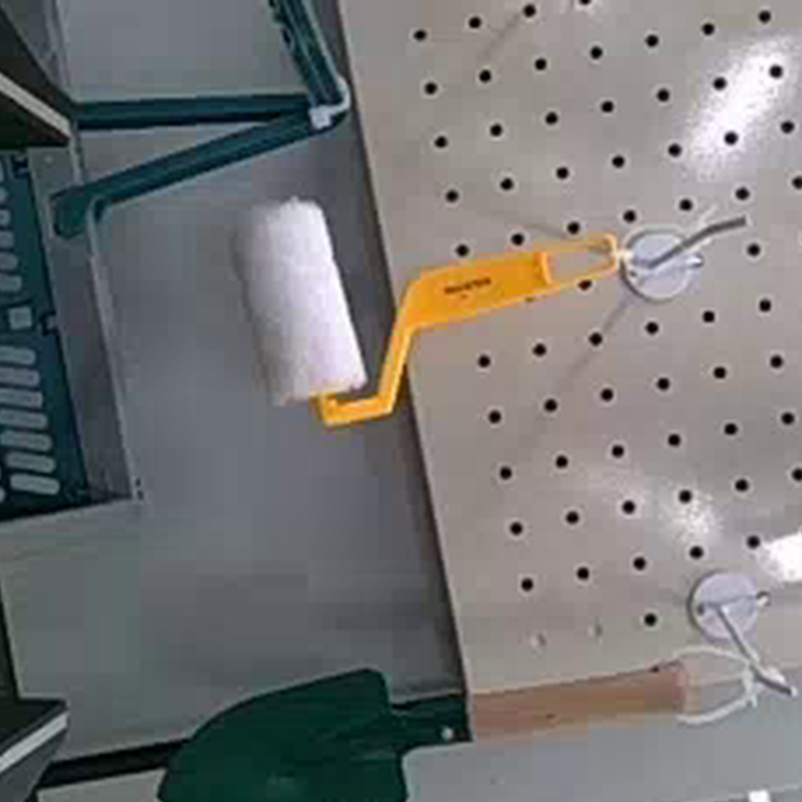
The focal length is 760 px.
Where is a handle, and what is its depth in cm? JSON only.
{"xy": [642, 691], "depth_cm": 29.9}
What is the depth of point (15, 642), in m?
0.435
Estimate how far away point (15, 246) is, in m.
0.307
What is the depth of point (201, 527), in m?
0.429
